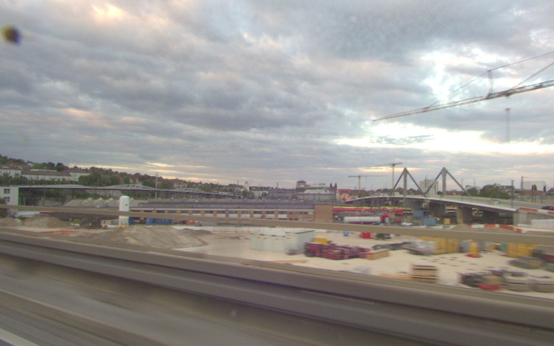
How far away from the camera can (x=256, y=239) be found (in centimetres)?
6582

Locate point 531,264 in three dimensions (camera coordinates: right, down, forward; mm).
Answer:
(31002, 10732, 43321)

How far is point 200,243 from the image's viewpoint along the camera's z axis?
70089 mm

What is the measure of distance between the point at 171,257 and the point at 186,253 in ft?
19.5

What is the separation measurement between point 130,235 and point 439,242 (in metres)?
49.2

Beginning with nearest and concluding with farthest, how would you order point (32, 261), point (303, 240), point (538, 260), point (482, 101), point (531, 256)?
point (32, 261), point (538, 260), point (531, 256), point (303, 240), point (482, 101)

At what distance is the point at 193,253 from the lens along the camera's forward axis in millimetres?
59572

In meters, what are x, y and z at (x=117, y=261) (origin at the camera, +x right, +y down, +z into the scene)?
(-21.66, 11.58, 49.90)

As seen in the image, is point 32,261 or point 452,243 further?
point 452,243

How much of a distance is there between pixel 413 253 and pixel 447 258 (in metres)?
4.65

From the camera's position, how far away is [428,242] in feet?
178

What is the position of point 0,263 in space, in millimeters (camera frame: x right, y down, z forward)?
(-4656, 1477, 6266)

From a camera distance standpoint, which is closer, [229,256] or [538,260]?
[538,260]

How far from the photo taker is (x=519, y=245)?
51.0m

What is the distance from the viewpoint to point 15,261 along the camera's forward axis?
19.8 feet

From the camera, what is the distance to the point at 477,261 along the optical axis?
4842 cm

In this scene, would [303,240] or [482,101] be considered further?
[482,101]

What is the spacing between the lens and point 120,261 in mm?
50063

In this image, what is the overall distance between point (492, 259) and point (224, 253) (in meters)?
40.7

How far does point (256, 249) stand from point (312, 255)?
38.4 ft

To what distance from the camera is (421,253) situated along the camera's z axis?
52.8m

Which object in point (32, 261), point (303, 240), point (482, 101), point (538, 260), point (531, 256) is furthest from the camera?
point (482, 101)

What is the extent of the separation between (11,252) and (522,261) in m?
52.4
